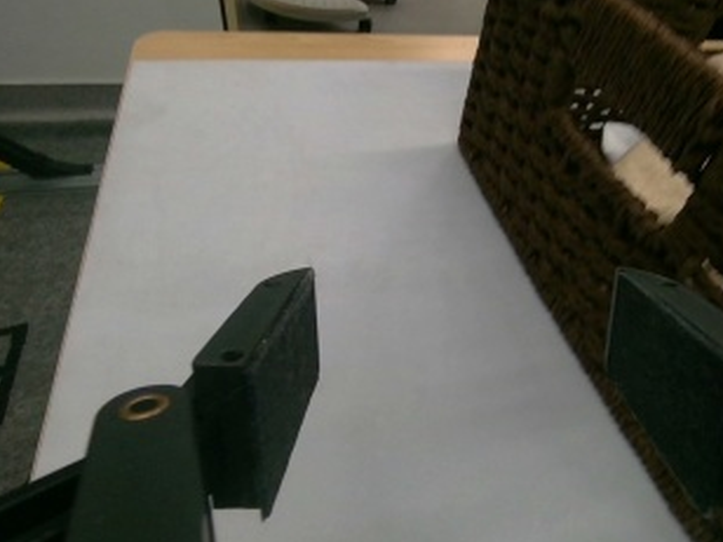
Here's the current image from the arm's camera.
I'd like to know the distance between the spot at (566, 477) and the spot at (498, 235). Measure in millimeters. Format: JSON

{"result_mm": 128}

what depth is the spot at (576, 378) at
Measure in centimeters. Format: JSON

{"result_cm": 21.0}

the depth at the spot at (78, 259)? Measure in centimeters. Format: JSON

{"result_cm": 107.9}

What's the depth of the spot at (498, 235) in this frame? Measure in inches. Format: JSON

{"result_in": 10.5}

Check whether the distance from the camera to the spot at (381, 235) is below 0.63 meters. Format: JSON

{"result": true}

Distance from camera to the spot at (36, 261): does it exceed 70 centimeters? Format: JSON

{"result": true}

